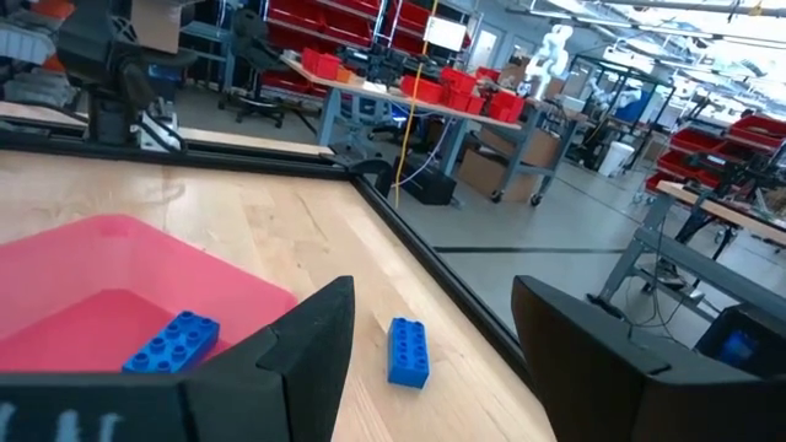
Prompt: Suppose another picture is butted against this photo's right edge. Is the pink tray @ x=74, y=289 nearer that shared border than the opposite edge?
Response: no

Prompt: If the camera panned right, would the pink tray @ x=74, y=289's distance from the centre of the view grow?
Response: yes

